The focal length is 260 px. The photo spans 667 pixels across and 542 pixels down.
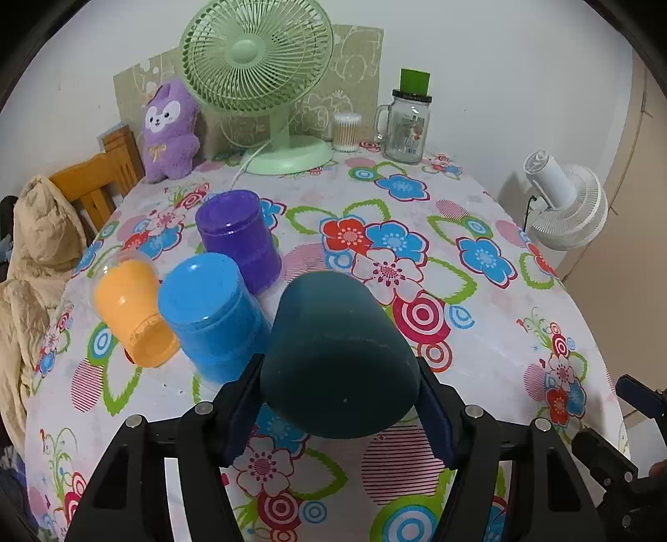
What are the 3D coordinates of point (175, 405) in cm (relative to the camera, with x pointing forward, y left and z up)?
(15.4, 12.3, -8.8)

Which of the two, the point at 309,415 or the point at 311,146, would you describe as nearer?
the point at 309,415

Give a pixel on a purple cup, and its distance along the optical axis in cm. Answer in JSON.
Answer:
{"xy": [238, 242], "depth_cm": 17.4}

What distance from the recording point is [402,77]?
318 mm

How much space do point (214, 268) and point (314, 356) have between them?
88mm

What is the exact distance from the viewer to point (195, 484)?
0.043 meters

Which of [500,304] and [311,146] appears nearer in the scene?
[500,304]

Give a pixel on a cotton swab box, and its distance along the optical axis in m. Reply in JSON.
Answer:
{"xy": [346, 131], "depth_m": 0.423}

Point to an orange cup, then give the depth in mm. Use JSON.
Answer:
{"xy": [131, 313], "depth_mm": 143}

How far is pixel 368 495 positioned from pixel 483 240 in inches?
11.97

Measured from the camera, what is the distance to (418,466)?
135mm

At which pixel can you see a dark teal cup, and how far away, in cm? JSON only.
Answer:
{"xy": [338, 355], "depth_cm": 8.3}

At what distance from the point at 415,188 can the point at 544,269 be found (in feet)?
0.745

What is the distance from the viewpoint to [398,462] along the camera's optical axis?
0.137 m

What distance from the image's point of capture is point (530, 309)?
0.716ft

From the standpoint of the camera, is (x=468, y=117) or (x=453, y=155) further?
(x=453, y=155)

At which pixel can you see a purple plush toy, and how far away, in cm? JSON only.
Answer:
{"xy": [169, 129], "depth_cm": 33.1}

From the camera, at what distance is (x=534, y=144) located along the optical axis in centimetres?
51.1

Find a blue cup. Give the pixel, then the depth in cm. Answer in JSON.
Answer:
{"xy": [211, 317], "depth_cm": 11.7}

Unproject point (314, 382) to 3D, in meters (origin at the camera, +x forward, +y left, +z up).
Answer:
(0.086, 0.008, -0.032)

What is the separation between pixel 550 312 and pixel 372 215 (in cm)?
24.7

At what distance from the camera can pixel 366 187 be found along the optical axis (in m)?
0.354

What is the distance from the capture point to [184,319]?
0.113 m
